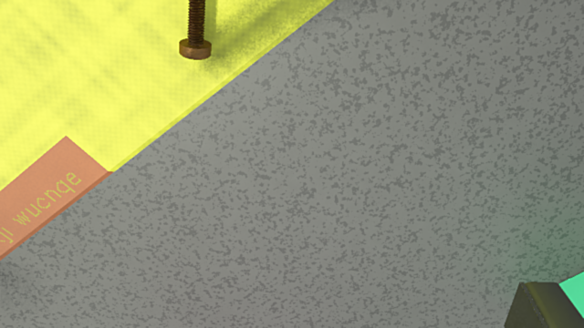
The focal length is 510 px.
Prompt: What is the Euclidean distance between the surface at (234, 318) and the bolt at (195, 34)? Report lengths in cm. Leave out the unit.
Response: 122

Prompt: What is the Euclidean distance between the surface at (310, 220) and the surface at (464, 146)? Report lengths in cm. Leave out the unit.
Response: 36

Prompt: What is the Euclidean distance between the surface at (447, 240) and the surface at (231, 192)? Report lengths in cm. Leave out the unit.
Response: 50

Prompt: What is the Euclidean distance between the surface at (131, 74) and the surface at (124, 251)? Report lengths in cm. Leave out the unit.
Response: 107

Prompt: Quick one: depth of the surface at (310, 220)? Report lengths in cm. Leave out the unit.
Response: 112

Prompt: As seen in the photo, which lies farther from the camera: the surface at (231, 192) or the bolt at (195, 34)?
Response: surface at (231, 192)

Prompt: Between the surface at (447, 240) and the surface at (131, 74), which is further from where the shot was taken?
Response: surface at (447, 240)

